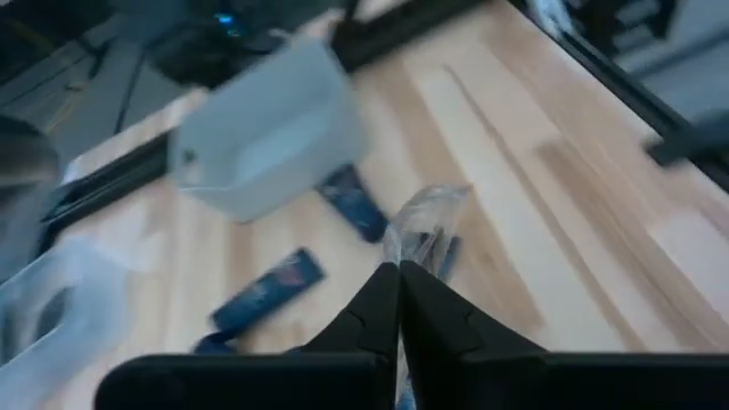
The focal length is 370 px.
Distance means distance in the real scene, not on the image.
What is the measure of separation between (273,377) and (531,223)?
0.279 m

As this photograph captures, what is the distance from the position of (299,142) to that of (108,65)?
4.758m

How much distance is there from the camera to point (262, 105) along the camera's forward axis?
44.3 centimetres

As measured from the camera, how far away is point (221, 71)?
445 mm

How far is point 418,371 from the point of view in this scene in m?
0.081

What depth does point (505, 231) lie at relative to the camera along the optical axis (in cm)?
28.5

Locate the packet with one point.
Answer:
(427, 222)

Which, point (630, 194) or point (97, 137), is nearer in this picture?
point (630, 194)

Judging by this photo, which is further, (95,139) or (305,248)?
(95,139)

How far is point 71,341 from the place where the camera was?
359mm

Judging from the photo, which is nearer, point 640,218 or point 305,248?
point 640,218

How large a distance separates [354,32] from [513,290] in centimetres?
35.4

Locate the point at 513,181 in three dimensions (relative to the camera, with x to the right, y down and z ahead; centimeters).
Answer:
(12.1, -2.3, 30.5)

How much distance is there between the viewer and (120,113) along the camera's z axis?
311.7 centimetres

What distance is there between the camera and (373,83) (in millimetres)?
453

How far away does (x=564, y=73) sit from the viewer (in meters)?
0.345

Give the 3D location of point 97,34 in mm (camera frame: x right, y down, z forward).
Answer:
(-3332, -2153, 4507)

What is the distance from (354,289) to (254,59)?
335mm
